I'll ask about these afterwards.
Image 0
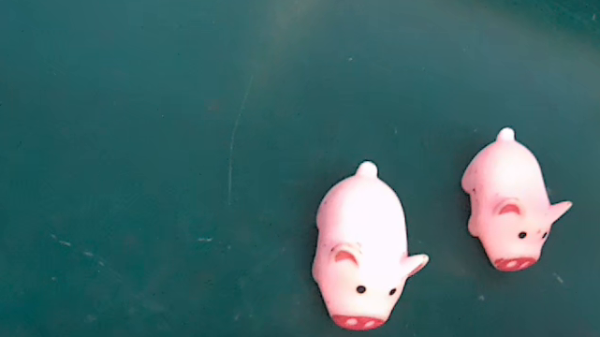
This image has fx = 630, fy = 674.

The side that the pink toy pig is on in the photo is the right.
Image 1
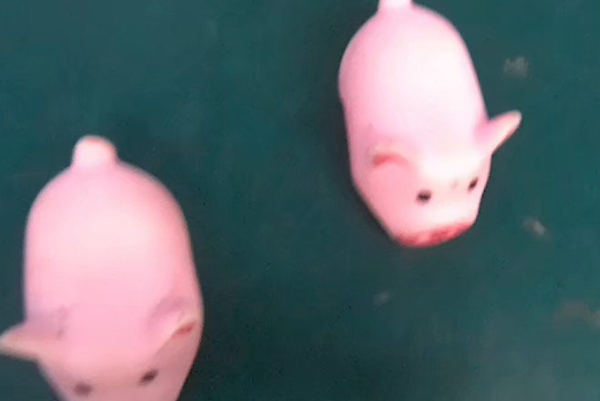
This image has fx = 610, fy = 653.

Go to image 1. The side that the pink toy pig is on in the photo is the right.
